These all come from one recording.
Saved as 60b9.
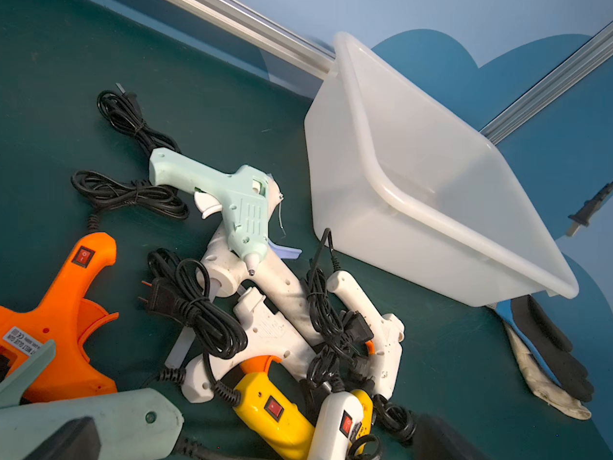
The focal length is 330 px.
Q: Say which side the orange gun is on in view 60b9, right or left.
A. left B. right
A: A.
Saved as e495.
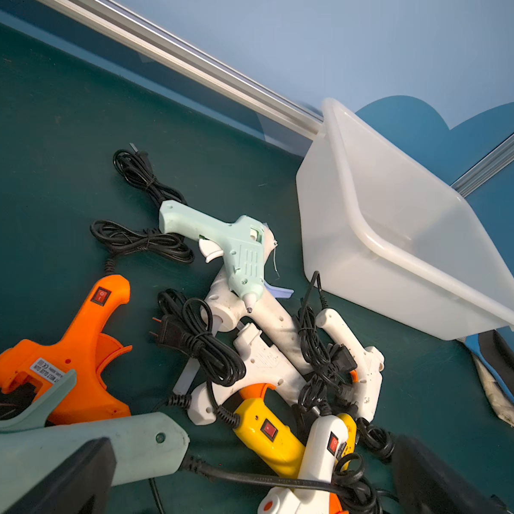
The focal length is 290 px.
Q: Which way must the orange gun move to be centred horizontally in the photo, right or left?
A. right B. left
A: A.
